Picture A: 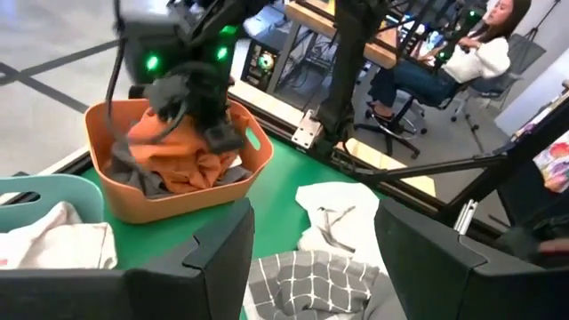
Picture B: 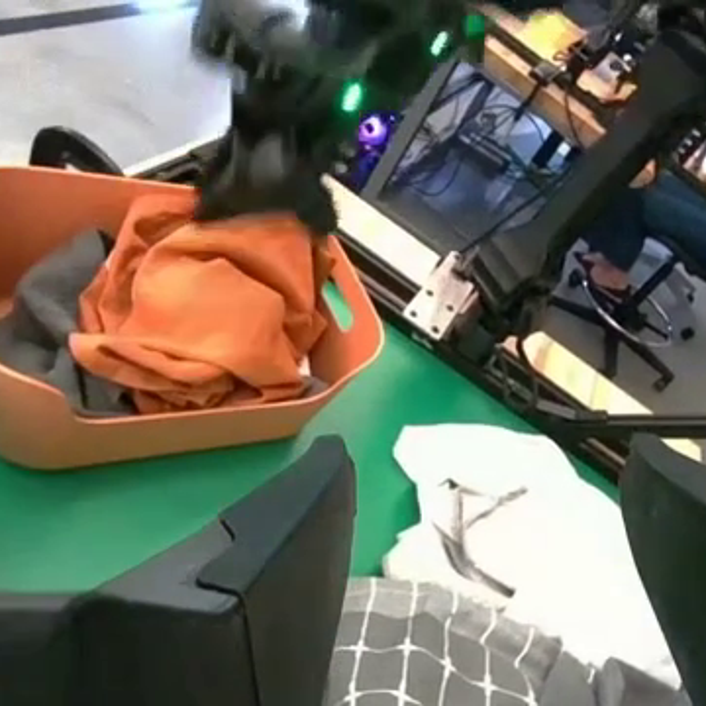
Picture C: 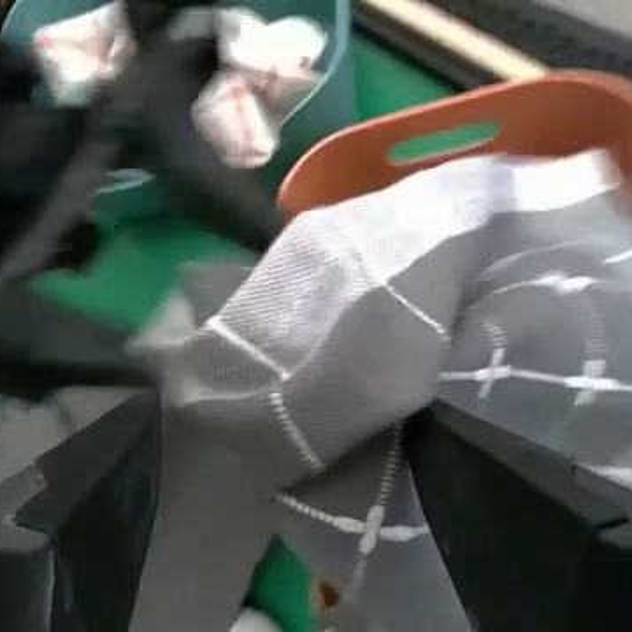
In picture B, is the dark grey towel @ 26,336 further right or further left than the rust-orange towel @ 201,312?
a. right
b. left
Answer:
b.
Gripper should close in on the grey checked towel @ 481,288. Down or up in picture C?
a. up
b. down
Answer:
a.
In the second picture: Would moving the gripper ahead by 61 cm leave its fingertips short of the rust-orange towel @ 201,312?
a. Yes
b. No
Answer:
b.
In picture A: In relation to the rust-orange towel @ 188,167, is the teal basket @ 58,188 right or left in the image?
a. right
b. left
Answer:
b.
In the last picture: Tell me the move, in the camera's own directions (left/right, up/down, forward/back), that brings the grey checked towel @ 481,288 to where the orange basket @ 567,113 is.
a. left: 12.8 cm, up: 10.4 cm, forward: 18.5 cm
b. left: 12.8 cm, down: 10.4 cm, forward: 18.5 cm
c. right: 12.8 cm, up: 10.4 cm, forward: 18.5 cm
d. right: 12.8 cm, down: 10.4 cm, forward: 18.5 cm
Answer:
c.
